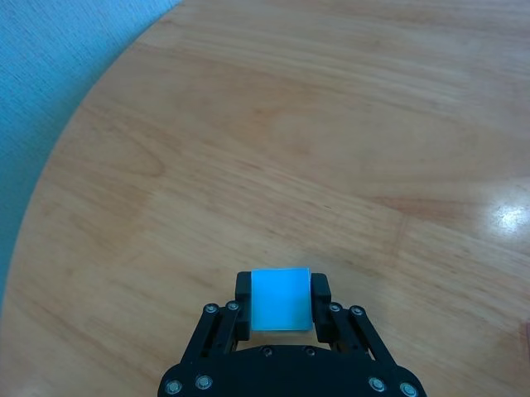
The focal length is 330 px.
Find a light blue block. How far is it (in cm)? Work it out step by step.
Location: (280, 289)
Edges: (281, 269), (281, 330)
Span in the image = 330 − 269 = 61 px
Real span ≈ 2.9 cm
Distance = focal length × real span ÷ span in the image = 330 × 2.9 ÷ 61 = 15.7 cm
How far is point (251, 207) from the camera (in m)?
0.220
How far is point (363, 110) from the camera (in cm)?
23.4
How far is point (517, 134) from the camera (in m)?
0.208
